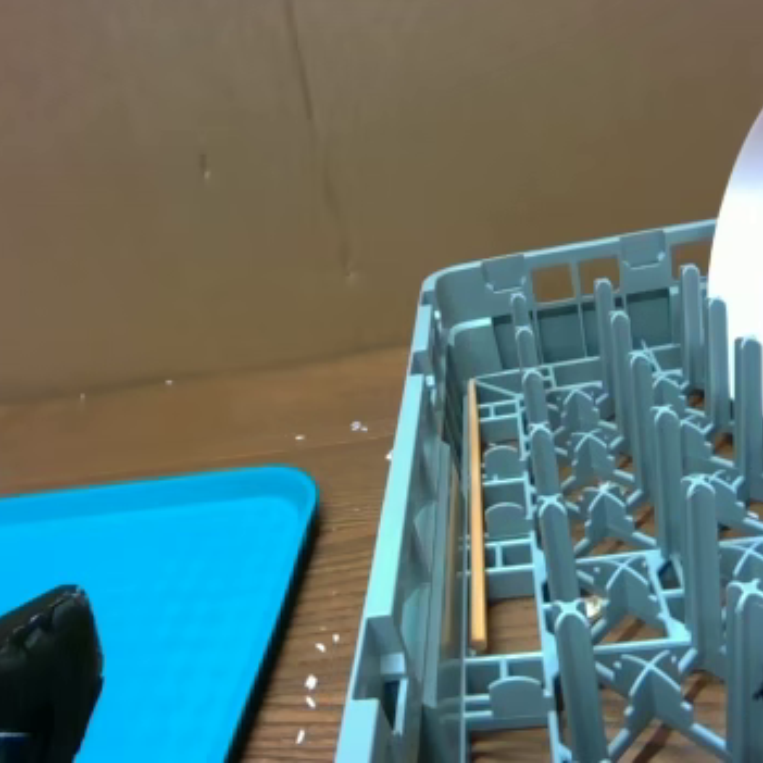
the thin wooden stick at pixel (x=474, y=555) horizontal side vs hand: Right.
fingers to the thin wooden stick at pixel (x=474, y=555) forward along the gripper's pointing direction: 20.2 cm.
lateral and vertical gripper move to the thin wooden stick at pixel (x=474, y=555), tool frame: 2.0 cm to the right, 15.3 cm down.
